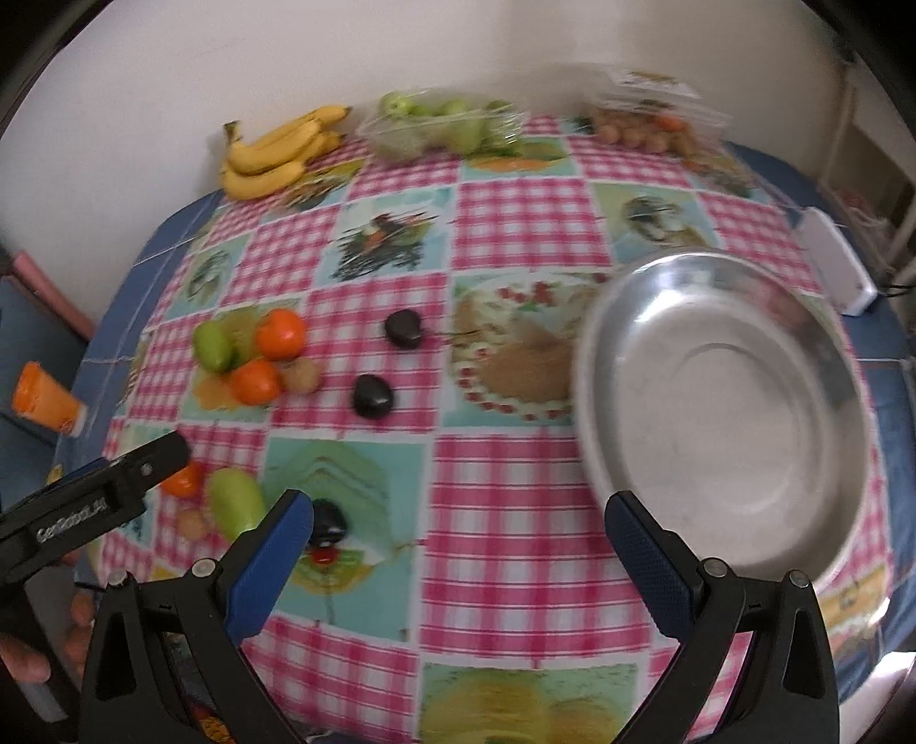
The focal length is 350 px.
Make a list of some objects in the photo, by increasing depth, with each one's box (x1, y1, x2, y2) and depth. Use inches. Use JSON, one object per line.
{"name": "green mango", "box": [205, 468, 266, 541], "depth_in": 6.6}
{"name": "green mango", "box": [192, 320, 234, 373], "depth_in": 9.2}
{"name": "clear container of green fruit", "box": [357, 89, 526, 164], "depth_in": 11.1}
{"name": "yellow banana bunch", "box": [221, 105, 351, 200], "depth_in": 13.7}

